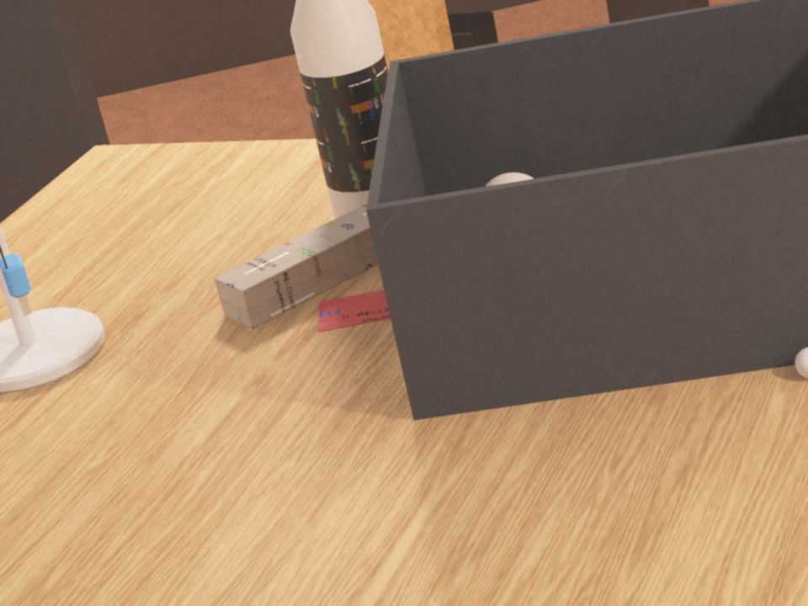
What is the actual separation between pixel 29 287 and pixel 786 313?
551mm

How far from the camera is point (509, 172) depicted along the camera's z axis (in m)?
1.507

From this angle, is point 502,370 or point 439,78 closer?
point 502,370

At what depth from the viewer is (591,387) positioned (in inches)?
51.40

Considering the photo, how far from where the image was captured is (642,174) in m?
1.228

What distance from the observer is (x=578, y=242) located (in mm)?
1254

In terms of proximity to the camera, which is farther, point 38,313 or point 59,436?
point 38,313

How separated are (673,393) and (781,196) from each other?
161 mm

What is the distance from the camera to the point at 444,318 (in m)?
1.286

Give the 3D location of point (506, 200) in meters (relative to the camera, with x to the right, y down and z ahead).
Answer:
(0.070, -0.070, 1.242)

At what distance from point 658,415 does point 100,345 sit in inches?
19.96

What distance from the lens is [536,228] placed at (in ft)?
4.102

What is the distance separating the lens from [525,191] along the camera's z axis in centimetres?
123.8

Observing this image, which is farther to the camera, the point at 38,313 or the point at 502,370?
the point at 38,313

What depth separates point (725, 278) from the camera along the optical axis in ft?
4.137

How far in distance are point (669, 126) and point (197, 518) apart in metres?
0.537

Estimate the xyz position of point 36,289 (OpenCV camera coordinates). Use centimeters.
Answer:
(-33.6, -1.2, 166.9)
